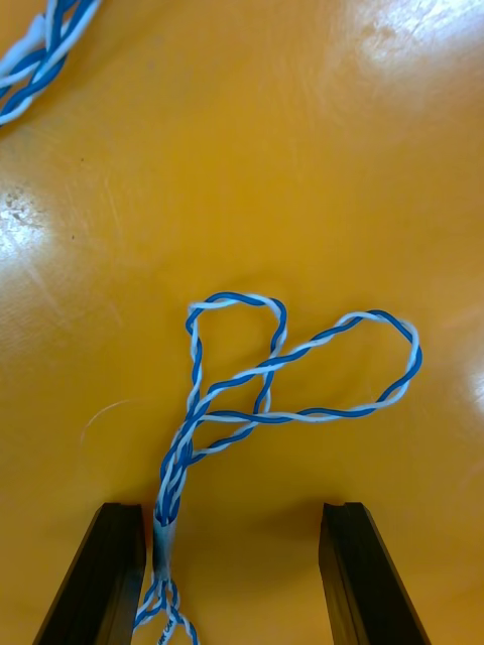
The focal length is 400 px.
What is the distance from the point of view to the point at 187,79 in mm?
71

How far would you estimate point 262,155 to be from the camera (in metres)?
0.075

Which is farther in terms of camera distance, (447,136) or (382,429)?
(382,429)

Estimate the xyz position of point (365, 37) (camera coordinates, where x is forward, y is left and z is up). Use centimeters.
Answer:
(7.0, -2.3, 5.1)

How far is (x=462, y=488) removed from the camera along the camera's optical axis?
0.341 ft

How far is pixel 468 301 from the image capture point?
0.086 meters

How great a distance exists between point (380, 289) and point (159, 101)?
0.057 metres

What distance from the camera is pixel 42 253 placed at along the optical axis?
8.0 cm

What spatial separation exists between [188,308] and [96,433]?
3.9 cm

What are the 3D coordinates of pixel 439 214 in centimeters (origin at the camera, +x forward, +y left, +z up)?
(8.0, -4.2, 2.2)

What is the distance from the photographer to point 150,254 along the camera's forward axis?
0.081 metres

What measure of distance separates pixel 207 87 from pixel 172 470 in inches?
3.18

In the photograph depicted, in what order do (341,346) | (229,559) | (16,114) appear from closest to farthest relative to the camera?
1. (16,114)
2. (341,346)
3. (229,559)

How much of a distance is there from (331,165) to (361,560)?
0.263 feet

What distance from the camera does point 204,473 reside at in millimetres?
99

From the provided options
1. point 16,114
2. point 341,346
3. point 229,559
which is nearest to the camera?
point 16,114

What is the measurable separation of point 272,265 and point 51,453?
2.72 inches

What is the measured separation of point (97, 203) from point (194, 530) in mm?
85

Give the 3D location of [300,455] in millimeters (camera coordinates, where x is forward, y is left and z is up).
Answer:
(98, -17, -33)

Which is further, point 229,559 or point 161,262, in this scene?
point 229,559

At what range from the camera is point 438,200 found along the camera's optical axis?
0.261 ft

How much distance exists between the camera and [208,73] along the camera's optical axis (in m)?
0.071

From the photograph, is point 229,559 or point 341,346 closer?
point 341,346
